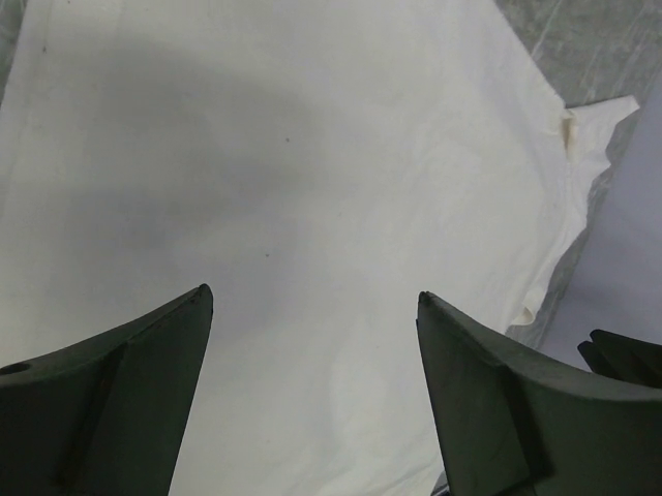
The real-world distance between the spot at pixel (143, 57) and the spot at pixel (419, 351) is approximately 34.1cm.
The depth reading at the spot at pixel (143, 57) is 16.4cm.
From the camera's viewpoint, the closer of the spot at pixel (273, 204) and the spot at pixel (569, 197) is the spot at pixel (273, 204).
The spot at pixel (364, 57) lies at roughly 23.4cm from the camera.
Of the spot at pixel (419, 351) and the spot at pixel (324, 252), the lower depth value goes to the spot at pixel (324, 252).
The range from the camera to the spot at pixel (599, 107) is 47.6cm.
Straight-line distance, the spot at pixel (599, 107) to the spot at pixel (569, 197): 11.0cm.
